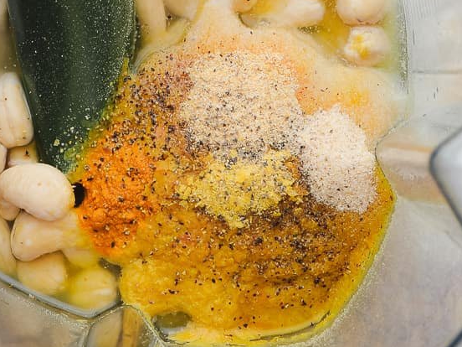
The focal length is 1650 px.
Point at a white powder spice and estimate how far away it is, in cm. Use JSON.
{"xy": [239, 102], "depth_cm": 37.9}
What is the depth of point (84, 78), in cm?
38.3
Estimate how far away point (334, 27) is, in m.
0.396
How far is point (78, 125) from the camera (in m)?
0.387
